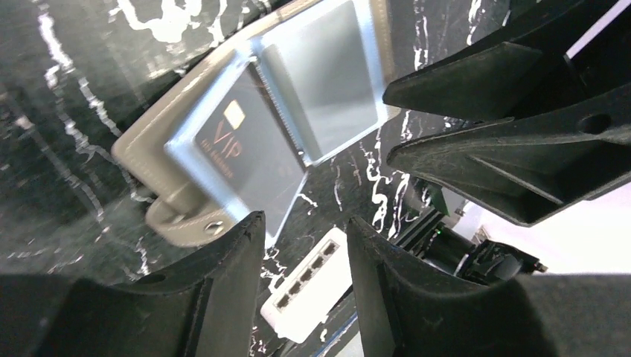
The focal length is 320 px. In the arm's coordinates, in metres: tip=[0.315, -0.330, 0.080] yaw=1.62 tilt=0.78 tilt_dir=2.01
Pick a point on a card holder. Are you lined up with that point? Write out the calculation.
Card holder: pixel (189, 219)
Going straight down, the gripper lands at: (259, 186)
Gap right in the picture ≈ -0.036 m
Gap up in the picture ≈ -0.007 m
Picture right, in the arm's axes = (cos(yaw), sin(yaw)) = (cos(1.62), sin(1.62)) = (-0.049, 0.999)
Picture up, in the arm's axes = (-sin(yaw), cos(yaw)) = (-0.999, -0.049)
Move = gap right · picture right + gap up · picture up = -0.036 · (-0.049, 0.999) + (-0.007) · (-0.999, -0.049) = (0.009, -0.036) m
Target = tip + move = (0.315, -0.330) + (0.009, -0.036) = (0.324, -0.366) m
Length of the move = √(0.009² + (-0.036)²) = 0.037 m
Lined up (within 0.02 m)? 0.037 ≥ 0.02, so no
